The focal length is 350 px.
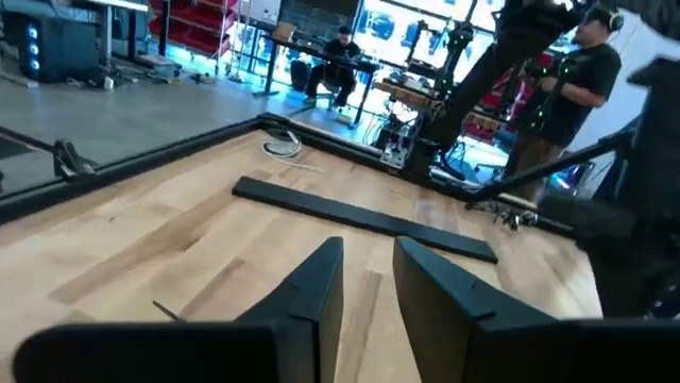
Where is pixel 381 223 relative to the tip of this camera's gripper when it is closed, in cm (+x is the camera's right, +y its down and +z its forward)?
(4.7, 2.2, 39.3)

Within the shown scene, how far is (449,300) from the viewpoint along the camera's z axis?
0.066m

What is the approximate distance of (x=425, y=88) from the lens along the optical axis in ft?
6.745

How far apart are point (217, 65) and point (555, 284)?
4.525 metres

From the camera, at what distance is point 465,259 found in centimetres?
49.1

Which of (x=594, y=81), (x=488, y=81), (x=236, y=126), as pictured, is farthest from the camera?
(x=594, y=81)

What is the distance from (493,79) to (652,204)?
0.368 m

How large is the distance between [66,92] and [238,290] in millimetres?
3441

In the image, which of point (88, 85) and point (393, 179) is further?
point (88, 85)

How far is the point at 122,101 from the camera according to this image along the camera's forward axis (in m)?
2.952

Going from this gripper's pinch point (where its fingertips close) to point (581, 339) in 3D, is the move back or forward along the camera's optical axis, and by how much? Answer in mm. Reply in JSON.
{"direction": "back", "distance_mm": 74}

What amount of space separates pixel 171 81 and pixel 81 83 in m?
0.982

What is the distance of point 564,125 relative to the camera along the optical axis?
199.0 cm

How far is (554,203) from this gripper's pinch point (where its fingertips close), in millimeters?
191

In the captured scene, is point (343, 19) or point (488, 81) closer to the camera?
point (488, 81)

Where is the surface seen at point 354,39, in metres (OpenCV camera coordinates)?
(0.126, -1.669, 3.686)

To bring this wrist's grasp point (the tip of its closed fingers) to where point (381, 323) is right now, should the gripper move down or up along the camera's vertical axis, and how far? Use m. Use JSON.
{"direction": "down", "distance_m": 0.102}

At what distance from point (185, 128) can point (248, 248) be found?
107.95 inches

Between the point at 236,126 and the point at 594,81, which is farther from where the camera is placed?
the point at 594,81

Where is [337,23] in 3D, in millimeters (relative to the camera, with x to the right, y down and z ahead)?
(-56, -1834, 3671)

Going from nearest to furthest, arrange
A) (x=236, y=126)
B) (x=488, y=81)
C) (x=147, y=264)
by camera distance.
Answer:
(x=147, y=264) < (x=488, y=81) < (x=236, y=126)

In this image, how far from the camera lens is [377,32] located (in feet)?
11.970

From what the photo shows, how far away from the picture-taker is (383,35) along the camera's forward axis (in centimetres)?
365.0

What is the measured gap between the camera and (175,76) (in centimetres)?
407.9

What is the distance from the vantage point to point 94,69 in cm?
323.4

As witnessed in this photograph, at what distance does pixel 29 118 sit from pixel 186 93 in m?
1.676

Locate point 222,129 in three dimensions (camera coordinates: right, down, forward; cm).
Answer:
(-22.4, -12.4, 64.3)
